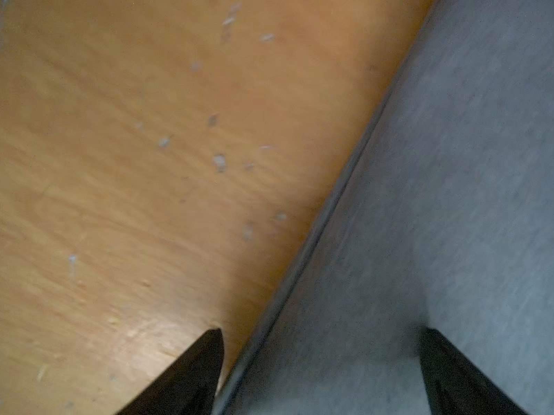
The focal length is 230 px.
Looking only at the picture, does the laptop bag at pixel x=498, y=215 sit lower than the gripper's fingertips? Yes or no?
No.

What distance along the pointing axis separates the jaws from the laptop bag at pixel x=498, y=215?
1.8 centimetres ahead.

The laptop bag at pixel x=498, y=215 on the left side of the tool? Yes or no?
No.

